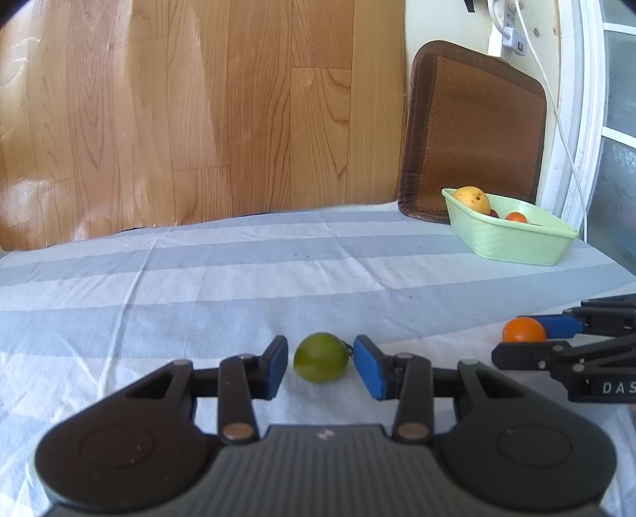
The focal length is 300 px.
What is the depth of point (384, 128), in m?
0.42
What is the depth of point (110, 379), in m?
0.14
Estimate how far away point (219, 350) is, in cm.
18.0
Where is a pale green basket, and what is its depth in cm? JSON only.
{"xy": [497, 239], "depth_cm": 29.7}
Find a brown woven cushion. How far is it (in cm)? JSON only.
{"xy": [476, 126], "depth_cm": 43.5}
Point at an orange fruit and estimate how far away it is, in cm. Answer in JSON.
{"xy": [524, 329], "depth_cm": 17.1}
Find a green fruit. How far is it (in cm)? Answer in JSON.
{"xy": [321, 358], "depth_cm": 14.9}
